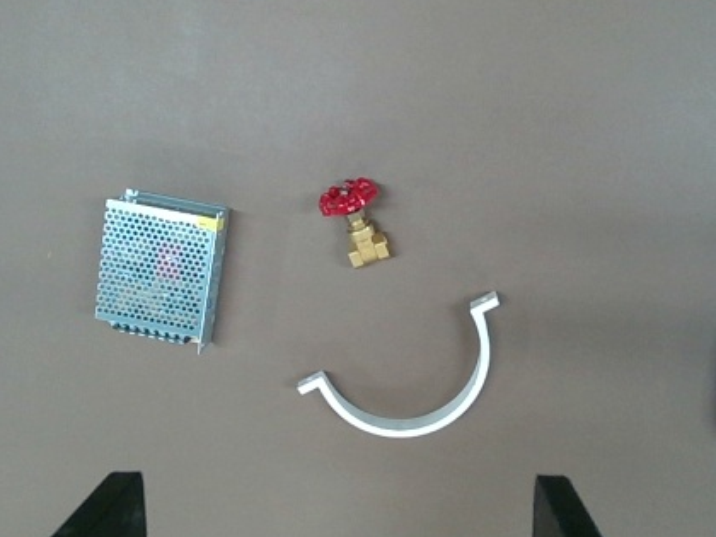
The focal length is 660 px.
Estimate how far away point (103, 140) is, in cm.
59.7
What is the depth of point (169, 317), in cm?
59.3
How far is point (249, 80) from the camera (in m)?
0.580
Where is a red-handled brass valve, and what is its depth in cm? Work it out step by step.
Location: (346, 202)
Opposite edges: (343, 181), (370, 261)
Apparent span = √((370 − 343)² + (261 − 181)²) = 84 px
Real span ≈ 7.4 cm
Depth = focal length × real span / apparent span = 660 × 7.4 / 84 = 58.1 cm
